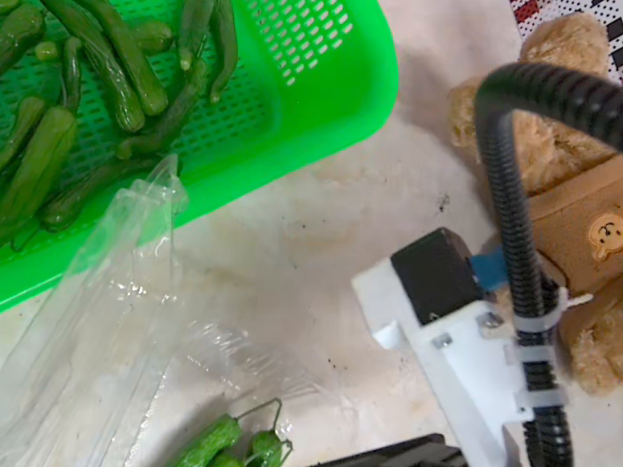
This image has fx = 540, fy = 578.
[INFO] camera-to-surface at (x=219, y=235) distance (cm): 37.4
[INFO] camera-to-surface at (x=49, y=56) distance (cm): 29.8
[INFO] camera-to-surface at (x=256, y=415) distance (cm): 35.7
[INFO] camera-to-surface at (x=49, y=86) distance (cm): 32.2
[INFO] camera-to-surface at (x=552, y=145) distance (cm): 50.4
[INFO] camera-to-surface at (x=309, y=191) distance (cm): 43.1
